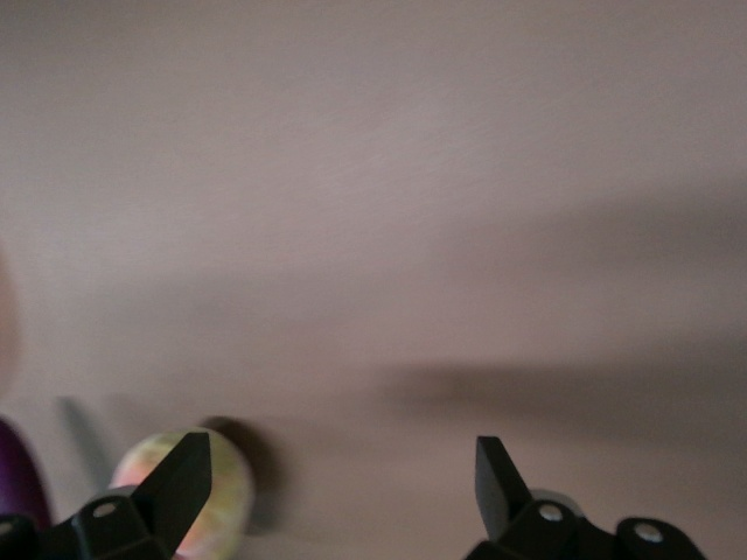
1. Which is closest to the pincers, the eggplant @ x=18, y=485 or the peach @ x=230, y=495?
Go with the peach.
